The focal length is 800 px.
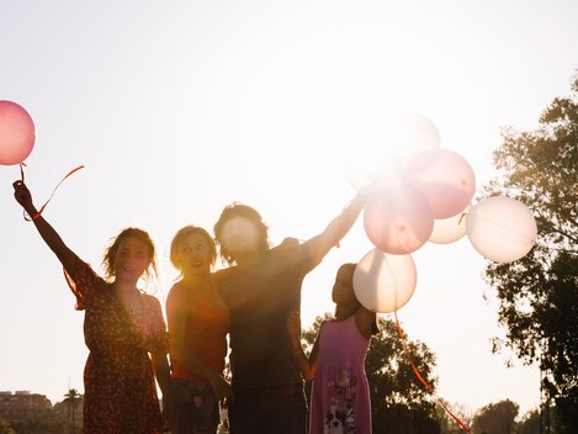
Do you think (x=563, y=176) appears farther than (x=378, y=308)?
Yes

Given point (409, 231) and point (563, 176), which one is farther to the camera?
point (563, 176)

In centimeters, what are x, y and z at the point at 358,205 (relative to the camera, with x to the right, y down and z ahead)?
(38, -6, 441)

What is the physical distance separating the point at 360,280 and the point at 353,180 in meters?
0.62

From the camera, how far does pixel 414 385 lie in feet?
164

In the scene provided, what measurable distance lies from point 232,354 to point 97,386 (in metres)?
0.74

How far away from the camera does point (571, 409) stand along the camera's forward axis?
22423mm

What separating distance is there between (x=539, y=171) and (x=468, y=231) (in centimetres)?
2010

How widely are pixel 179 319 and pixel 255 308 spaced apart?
1.39 ft

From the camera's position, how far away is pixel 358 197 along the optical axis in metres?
4.43

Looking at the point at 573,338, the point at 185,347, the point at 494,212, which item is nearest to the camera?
the point at 185,347

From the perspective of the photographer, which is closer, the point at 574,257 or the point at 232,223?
the point at 232,223

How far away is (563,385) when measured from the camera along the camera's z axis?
2269 centimetres

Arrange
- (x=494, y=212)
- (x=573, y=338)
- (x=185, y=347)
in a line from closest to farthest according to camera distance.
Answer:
(x=185, y=347) → (x=494, y=212) → (x=573, y=338)

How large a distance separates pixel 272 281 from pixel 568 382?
20.4 metres

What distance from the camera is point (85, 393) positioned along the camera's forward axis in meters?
4.29

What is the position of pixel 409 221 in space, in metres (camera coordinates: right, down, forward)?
(0.68, 0.02, 4.51)

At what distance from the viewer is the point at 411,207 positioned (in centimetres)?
452

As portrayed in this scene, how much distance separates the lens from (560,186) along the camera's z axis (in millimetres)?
23921

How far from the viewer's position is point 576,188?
2374cm

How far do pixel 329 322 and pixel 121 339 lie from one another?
1.48 m

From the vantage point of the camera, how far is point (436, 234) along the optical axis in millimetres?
5307

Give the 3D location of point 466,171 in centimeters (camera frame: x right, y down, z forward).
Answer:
(103, -26, 467)
